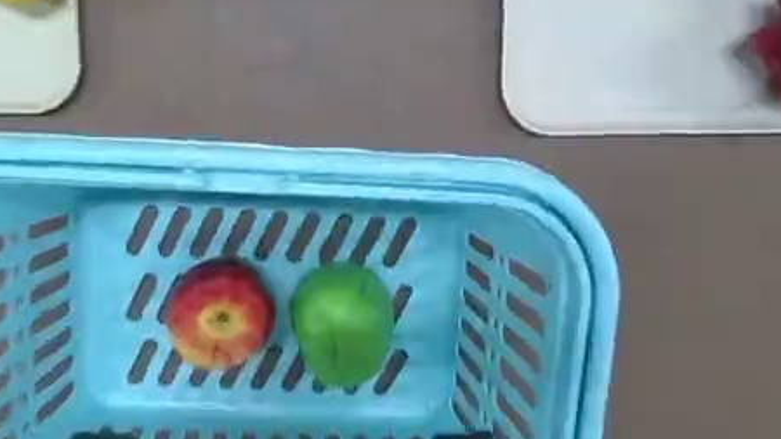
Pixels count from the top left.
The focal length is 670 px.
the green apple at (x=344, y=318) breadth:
6.0 cm
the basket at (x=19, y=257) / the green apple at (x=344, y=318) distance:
18.6 cm
